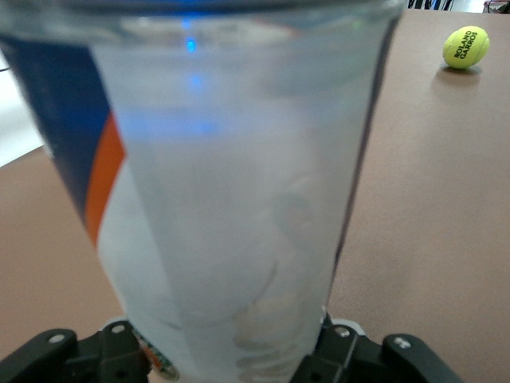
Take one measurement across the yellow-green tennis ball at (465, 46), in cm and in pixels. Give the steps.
Real size ≈ 6.4 cm
Edge pixels: (456, 31), (475, 63)
Size in pixels = √((475 - 456)² + (63 - 31)²) = 37 px
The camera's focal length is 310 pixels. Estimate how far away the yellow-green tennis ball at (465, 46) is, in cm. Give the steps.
Distance = focal length · real size / size in pixels = 310 · 6.4 / 37 = 53.6 cm
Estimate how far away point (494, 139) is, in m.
0.383
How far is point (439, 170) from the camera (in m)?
0.341
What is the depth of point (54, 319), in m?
0.227
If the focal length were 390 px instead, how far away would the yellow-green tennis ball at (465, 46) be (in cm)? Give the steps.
Distance = focal length · real size / size in pixels = 390 · 6.4 / 37 = 67.5 cm
